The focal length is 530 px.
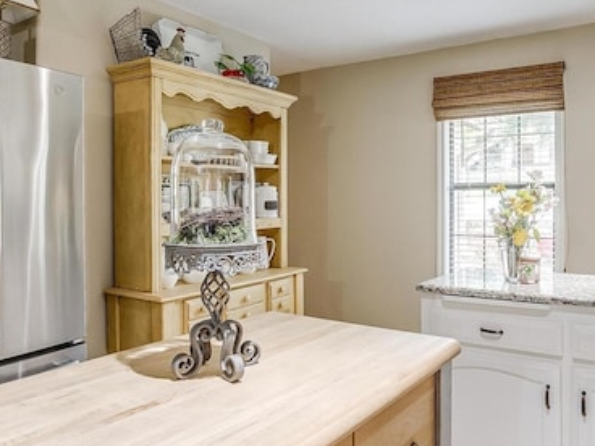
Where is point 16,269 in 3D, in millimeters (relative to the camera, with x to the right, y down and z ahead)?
(-1015, 168, 2014)

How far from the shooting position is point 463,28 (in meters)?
3.46

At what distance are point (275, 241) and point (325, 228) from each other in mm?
1096

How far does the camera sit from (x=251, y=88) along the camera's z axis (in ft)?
10.5

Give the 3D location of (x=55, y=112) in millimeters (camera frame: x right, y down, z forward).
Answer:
(-937, -431, 2151)

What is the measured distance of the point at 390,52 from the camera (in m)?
4.03

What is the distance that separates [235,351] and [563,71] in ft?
10.3

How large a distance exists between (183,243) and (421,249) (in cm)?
301

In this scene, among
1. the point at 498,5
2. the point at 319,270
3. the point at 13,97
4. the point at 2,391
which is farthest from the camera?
the point at 319,270

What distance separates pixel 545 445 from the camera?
7.20 ft

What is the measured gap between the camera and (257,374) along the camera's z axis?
1.19 m

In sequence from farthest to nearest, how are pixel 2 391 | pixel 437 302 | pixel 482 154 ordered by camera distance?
pixel 482 154, pixel 437 302, pixel 2 391

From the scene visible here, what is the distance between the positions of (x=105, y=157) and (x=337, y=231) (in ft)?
7.15

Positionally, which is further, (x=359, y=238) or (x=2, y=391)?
(x=359, y=238)

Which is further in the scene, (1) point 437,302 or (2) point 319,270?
(2) point 319,270

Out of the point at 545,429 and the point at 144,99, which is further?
the point at 144,99

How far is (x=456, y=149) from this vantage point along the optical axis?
396 centimetres

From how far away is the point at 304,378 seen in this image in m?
1.14

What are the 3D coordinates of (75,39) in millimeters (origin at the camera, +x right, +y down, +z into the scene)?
(-1084, -901, 2704)

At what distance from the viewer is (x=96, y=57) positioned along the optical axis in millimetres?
2795

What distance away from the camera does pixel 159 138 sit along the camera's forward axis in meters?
2.71

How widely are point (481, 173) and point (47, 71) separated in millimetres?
2895

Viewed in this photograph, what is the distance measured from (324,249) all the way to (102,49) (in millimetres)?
2452
